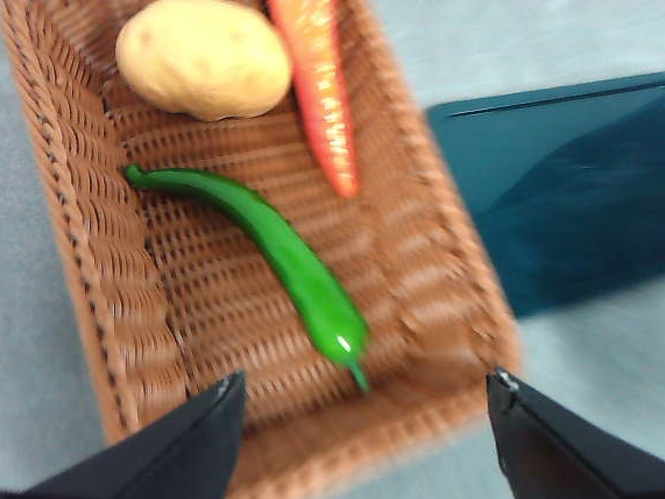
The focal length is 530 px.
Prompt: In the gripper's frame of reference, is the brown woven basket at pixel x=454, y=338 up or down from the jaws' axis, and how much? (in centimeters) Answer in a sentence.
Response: For the arm to point straight at the brown woven basket at pixel x=454, y=338, its up/down shift in the gripper frame is 6.1 centimeters down.

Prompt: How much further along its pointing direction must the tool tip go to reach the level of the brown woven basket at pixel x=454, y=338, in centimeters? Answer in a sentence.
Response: Along where the gripper points, the separation between its tips and the brown woven basket at pixel x=454, y=338 is 14.7 centimeters.

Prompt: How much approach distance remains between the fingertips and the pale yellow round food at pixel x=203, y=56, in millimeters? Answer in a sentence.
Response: Moving straight along its axis, the tool tip reaches the level of the pale yellow round food at pixel x=203, y=56 after 191 millimeters.

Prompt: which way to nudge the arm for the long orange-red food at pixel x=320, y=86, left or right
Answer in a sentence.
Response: With respect to the fingers, the long orange-red food at pixel x=320, y=86 is located on the left.

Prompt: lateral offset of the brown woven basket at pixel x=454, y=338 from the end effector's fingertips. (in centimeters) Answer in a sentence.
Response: The sideways correction needed to align the end effector with the brown woven basket at pixel x=454, y=338 is 4.8 centimeters to the right.

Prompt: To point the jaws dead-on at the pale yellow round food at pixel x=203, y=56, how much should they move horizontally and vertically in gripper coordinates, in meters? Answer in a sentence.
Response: The sideways and vertical offset from the gripper's axis to the pale yellow round food at pixel x=203, y=56 is 0.088 meters to the left and 0.084 meters up.

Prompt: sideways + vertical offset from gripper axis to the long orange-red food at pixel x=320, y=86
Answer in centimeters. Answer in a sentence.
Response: To center the long orange-red food at pixel x=320, y=86 on the tool axis, the gripper moves 2.8 centimeters to the left and 6.9 centimeters up.

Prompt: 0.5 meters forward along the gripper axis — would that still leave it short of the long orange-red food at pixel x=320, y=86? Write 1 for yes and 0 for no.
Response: 0

